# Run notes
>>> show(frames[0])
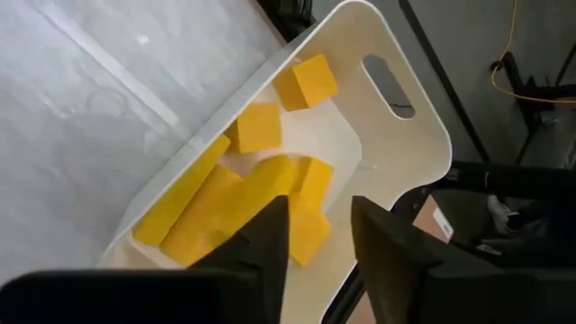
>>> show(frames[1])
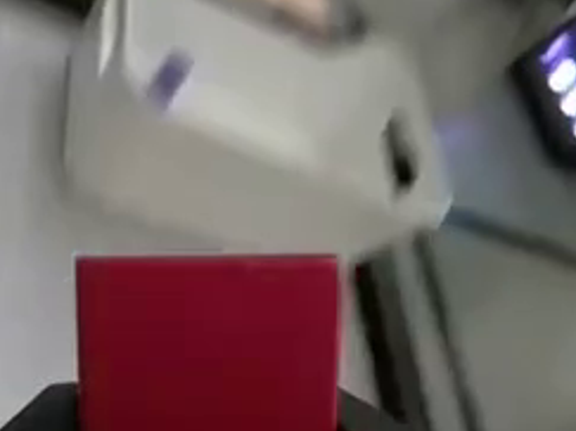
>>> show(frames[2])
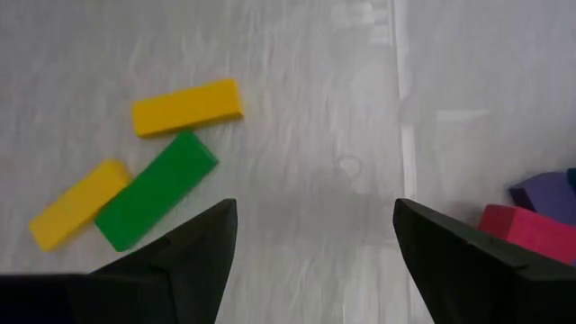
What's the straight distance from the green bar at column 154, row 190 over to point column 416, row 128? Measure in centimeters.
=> 18.1
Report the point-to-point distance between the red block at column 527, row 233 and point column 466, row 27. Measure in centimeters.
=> 13.9
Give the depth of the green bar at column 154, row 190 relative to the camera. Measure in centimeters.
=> 19.8
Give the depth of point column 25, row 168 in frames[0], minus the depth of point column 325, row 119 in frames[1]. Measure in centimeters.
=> -36.7
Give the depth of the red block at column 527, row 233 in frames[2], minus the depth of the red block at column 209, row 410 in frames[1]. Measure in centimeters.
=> 5.3
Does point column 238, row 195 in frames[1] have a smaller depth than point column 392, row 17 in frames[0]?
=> Yes.
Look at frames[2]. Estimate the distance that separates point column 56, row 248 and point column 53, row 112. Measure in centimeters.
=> 10.7
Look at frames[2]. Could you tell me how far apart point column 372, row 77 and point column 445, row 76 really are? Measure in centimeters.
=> 4.8
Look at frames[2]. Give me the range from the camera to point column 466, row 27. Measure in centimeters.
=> 19.9
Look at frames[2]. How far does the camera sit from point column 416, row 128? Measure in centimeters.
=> 19.7
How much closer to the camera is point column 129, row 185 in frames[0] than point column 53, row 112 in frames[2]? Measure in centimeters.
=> 5.0
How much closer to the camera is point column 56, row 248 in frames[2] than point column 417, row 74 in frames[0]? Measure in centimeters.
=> 128.6
